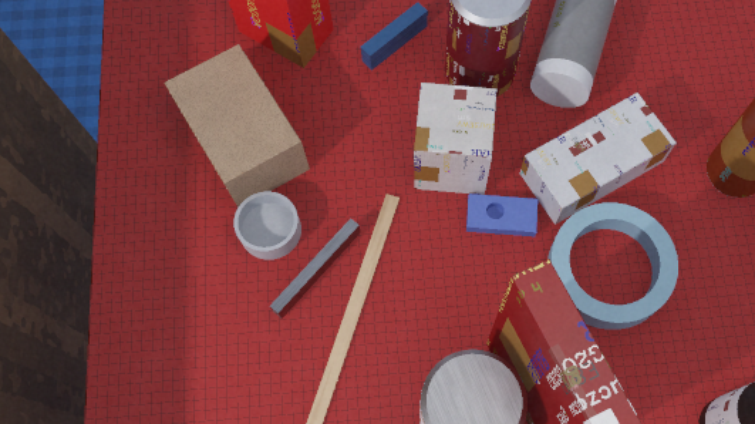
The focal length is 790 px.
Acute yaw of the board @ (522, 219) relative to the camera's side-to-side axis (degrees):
6
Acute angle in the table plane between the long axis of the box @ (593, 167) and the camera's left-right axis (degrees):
30
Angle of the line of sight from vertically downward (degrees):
22
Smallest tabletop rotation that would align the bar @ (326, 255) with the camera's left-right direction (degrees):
49
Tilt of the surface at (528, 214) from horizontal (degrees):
0
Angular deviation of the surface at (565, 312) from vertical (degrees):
90
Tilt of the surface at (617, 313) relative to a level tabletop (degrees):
0
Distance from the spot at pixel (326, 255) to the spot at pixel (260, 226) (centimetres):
6.8
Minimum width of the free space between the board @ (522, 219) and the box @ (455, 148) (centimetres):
0.4
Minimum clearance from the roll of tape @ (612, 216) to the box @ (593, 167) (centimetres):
0.6
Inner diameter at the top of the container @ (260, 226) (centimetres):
4.8
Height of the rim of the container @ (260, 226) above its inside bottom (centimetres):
1.7
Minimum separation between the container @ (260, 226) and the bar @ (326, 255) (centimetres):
2.5
